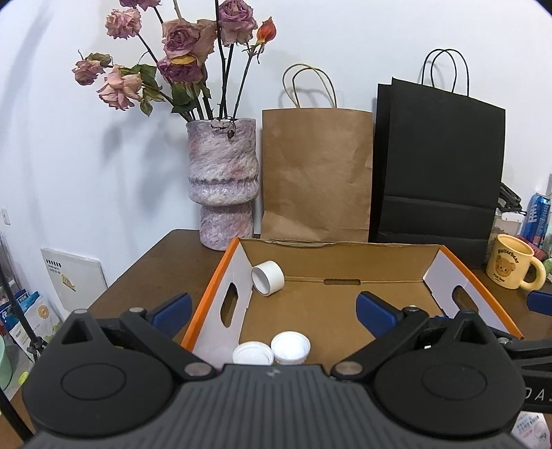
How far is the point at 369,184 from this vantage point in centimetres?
43.8

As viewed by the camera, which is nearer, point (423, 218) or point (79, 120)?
point (423, 218)

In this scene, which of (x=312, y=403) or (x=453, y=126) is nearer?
(x=312, y=403)

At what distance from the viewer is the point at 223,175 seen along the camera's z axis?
0.41 meters

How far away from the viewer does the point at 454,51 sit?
34.8cm

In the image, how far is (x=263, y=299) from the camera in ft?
1.14

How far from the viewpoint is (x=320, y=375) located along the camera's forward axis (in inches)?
2.23

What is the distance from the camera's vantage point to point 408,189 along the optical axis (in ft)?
1.27

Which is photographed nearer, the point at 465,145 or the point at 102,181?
the point at 465,145

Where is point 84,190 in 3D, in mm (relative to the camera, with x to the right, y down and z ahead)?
(-576, -121, 615)

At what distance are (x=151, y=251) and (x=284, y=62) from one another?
459 millimetres

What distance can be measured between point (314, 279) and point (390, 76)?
0.42 metres

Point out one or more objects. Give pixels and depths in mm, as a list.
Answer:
- black bag (438, 166): 364 mm
- brown paper bag (316, 176): 448 mm

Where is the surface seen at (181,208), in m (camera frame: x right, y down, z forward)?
(-0.222, -0.053, 0.589)

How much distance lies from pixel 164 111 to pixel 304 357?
0.56 m

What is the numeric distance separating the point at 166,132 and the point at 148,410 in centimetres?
59.1

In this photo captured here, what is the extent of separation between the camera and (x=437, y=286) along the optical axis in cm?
33.3

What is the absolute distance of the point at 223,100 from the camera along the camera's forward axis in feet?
1.19
